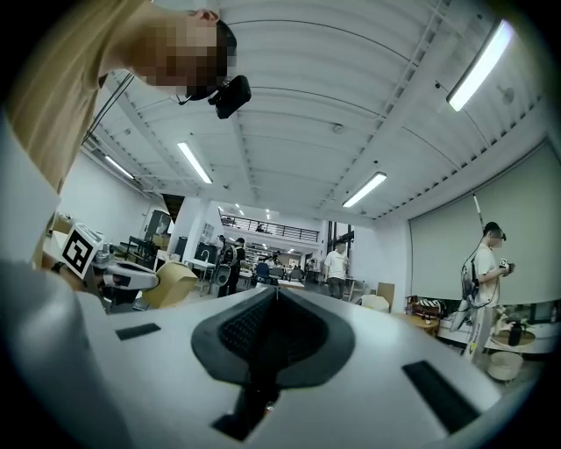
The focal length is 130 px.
the surface at (x=188, y=149) distance from viewpoint = 1.73 m
the surface at (x=178, y=144) compared to the surface at (x=216, y=165), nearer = The surface at (x=178, y=144)
the surface at (x=257, y=229) camera depth = 4.66 m
